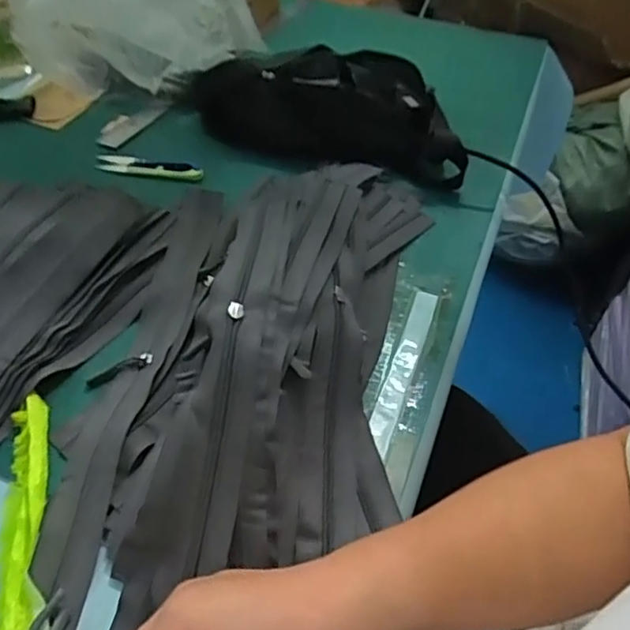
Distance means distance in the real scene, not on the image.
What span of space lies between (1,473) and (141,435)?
0.098 meters

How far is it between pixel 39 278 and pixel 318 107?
331 mm

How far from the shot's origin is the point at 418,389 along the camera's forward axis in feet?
1.502

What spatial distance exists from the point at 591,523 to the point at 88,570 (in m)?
0.290

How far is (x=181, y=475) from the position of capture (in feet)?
1.173

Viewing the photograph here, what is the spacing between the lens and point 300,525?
0.366 meters

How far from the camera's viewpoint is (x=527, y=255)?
1.531m

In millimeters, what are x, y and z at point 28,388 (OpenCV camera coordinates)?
(-209, 53, 432)

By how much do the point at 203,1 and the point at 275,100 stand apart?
12.6 centimetres

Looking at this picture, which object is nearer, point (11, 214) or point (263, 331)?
point (263, 331)

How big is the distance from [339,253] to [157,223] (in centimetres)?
19.3

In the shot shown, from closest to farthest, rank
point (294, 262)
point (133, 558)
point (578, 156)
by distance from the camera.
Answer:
point (133, 558)
point (294, 262)
point (578, 156)

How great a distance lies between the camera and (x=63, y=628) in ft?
1.094

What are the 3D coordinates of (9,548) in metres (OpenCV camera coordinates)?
(-0.185, 0.141, 0.359)

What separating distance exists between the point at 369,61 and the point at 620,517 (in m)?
0.524

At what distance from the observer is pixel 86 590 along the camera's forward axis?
35.3 cm

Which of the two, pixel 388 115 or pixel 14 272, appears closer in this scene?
pixel 14 272

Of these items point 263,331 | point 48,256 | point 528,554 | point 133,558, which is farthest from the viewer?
point 48,256

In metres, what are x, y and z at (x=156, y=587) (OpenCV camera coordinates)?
(-0.091, 0.157, 0.341)

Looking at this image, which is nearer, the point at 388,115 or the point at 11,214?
the point at 11,214

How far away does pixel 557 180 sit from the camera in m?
1.380

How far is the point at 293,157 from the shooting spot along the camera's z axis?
66.0 cm

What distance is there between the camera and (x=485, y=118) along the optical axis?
127.4 cm
